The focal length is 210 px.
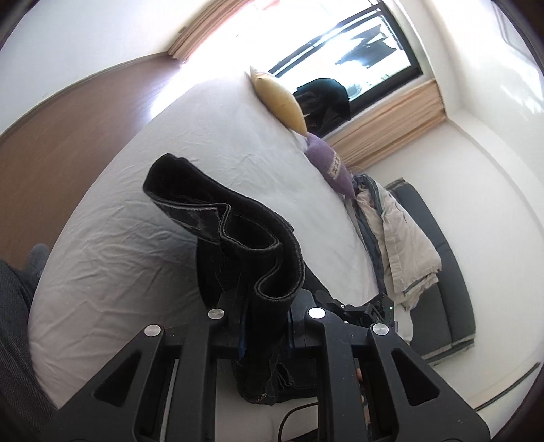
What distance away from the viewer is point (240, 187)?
1.446 ft

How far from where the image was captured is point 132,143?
0.895 feet

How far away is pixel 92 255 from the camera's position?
16.4cm

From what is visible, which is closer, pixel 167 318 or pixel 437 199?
pixel 167 318

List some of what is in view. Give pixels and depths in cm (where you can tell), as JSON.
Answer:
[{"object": "yellow pillow", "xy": [279, 99], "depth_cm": 85.6}, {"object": "dark bench", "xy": [448, 289]}, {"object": "bed", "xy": [130, 249], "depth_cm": 20.3}, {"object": "purple pillow", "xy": [328, 163], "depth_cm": 110.8}]

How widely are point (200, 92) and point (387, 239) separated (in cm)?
120.3

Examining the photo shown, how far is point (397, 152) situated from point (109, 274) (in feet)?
10.789

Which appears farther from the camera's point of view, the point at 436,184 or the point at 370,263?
the point at 436,184

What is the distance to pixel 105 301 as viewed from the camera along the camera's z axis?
0.513 ft

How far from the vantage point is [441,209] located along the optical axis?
1755 mm

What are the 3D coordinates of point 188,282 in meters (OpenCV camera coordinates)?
(-0.100, 0.079, 0.246)

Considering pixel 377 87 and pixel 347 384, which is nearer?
pixel 347 384

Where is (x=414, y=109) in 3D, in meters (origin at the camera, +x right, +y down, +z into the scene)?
(1.983, -1.481, 1.993)

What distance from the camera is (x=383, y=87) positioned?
2068 millimetres

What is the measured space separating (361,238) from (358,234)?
0.122 ft

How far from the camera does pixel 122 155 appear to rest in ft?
0.818

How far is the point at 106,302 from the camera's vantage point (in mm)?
157

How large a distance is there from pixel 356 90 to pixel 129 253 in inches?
120.70
